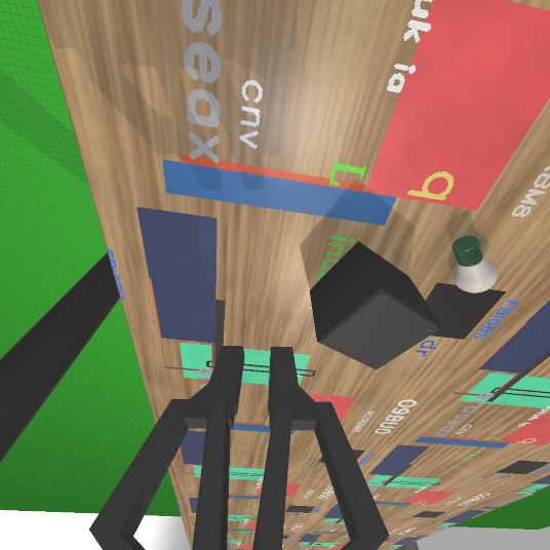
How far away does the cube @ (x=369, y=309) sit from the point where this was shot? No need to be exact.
~14 centimeters
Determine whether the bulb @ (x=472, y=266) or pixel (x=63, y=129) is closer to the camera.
the bulb @ (x=472, y=266)
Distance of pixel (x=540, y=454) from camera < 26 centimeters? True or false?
false
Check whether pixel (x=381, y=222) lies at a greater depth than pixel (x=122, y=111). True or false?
true
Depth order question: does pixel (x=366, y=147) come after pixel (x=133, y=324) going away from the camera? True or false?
false
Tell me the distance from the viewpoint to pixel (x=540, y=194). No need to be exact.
~15 centimeters
